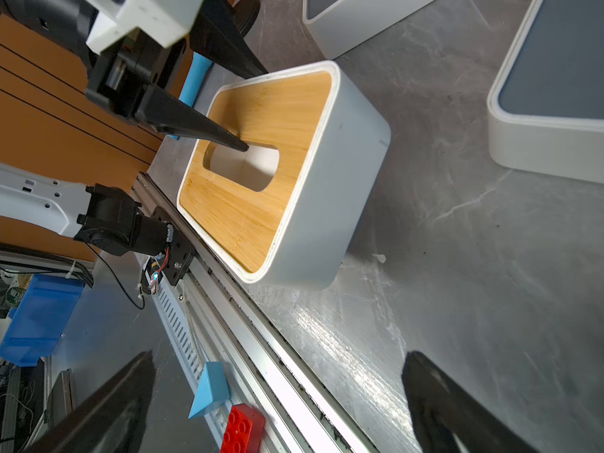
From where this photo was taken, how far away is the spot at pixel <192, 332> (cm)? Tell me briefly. Looking through the camera, the spot at pixel <192, 332> is about 36.2 cm away.
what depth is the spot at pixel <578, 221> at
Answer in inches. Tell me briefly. The camera sees the spot at pixel <578, 221> at a depth of 7.4 in.
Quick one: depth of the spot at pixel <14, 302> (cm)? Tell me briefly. Along the camera's viewing axis, the spot at pixel <14, 302> is 62.1 cm out.
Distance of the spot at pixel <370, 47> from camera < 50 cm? Yes
